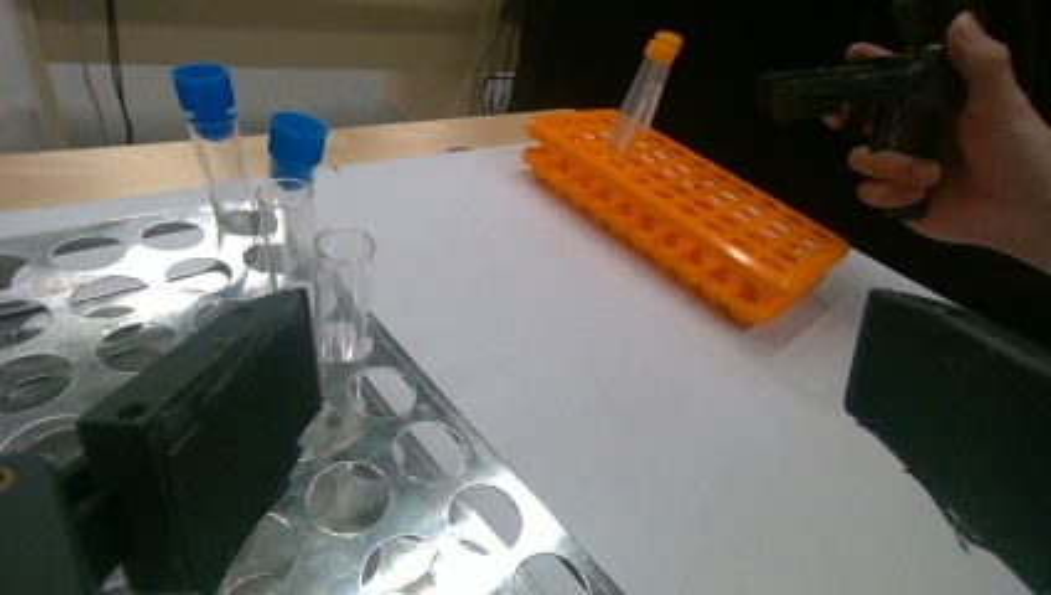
Q: Sorting detections by x descending, would the blue cap at (296,130) come before or after an object sitting exactly at the image centre?
A) after
B) before
A: A
Q: Is the blue cap at (296,130) closer to the image's right edge than to its left edge?
A) no
B) yes
A: A
